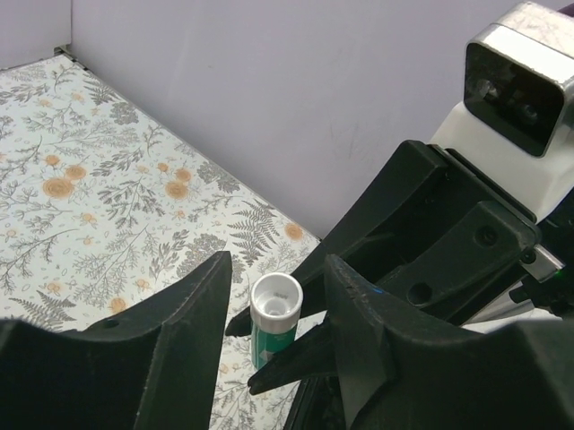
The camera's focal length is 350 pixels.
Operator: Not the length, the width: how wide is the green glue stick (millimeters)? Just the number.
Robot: 17
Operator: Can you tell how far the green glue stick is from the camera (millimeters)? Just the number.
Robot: 129
